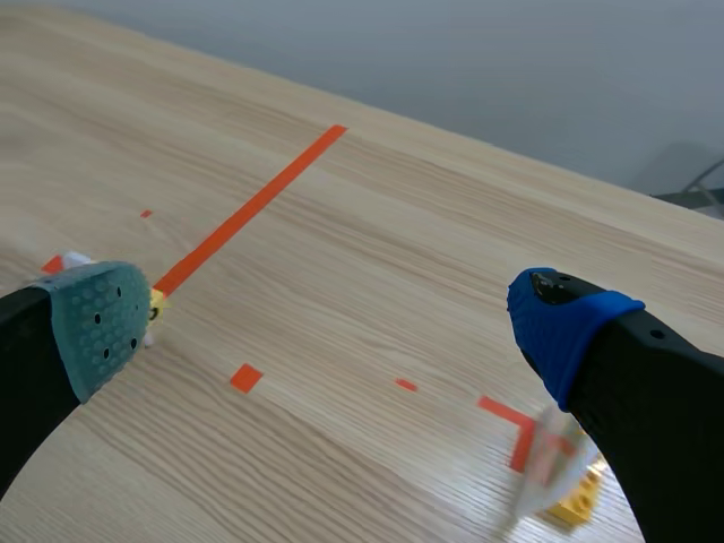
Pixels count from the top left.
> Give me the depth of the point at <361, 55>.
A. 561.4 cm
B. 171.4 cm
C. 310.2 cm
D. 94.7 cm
D
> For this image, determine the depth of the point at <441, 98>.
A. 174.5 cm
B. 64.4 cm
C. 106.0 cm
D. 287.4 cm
C
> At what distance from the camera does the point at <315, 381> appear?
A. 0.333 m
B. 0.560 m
A
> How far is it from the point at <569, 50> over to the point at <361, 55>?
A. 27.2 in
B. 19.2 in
B
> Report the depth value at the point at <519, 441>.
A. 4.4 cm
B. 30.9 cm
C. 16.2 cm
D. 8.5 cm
B
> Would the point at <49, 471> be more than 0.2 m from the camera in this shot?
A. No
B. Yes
B
